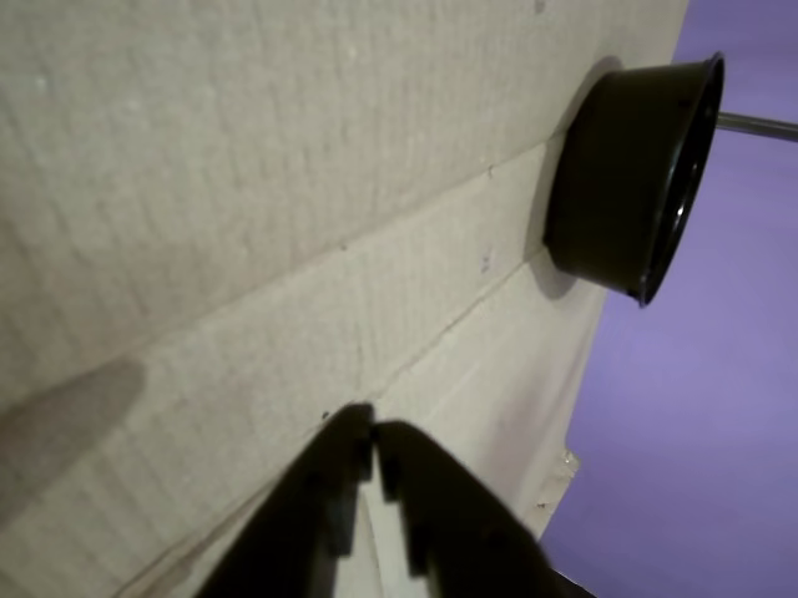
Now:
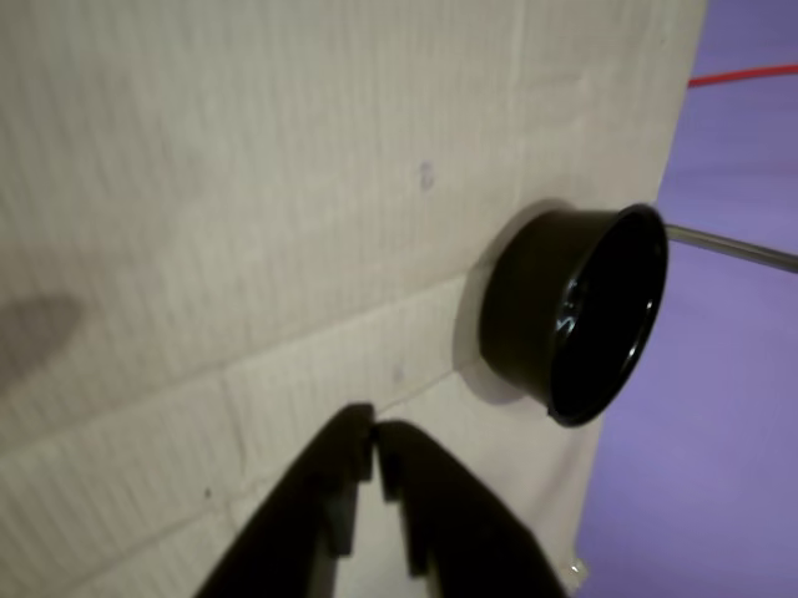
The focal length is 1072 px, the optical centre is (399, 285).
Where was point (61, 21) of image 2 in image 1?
out of view
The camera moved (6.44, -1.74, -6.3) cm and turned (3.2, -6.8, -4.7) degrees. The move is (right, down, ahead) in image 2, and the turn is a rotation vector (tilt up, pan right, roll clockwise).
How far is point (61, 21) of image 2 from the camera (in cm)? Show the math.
In image 1: out of view, so can't triangulate
Depth ≈ 21.0 cm
